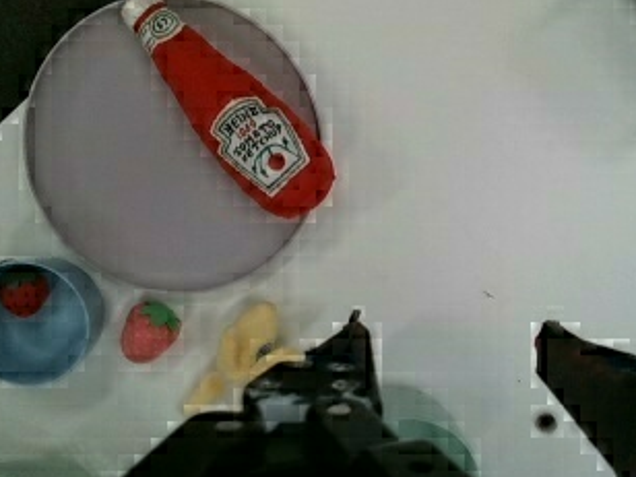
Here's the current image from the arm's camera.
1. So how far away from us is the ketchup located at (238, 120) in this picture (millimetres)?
497mm
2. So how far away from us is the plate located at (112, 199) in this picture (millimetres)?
545mm
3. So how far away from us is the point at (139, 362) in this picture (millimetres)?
540mm
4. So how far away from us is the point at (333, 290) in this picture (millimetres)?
550mm
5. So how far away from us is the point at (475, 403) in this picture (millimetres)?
547mm
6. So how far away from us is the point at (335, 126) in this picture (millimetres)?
553mm
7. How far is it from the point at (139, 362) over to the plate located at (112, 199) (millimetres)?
139mm
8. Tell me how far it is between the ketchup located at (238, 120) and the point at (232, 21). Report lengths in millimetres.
101mm
